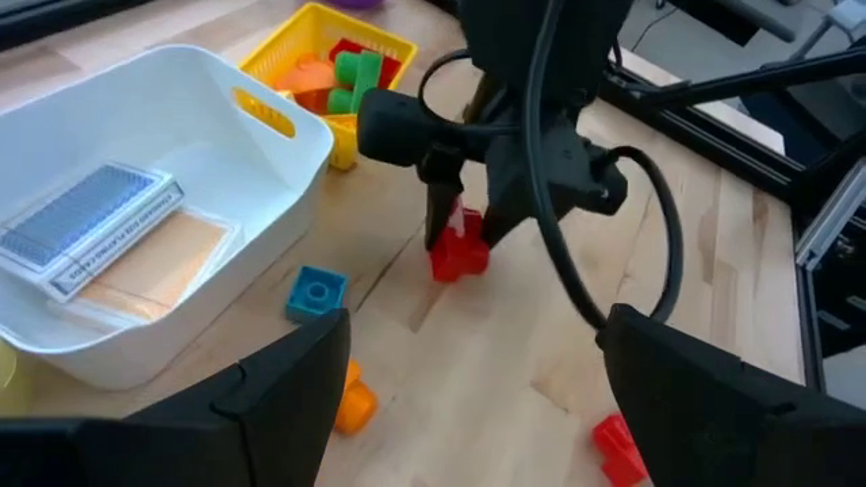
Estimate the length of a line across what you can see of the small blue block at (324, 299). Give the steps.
Real size ≈ 3.4 cm
Opposite edges: (292, 292), (342, 304)
Apparent size = sqrt((342 - 292)^2 + (304 - 292)^2) = 51 px
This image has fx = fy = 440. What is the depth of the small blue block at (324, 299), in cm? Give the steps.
Distance from the camera = focal length * real size / apparent size = 440 * 3.4 / 51 = 29.3 cm
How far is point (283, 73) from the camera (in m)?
0.39
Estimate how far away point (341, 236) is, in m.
0.34
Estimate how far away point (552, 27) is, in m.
0.17
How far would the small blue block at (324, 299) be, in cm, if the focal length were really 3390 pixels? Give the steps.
Distance from the camera = focal length * real size / apparent size = 3390 * 3.4 / 51 = 226.0 cm
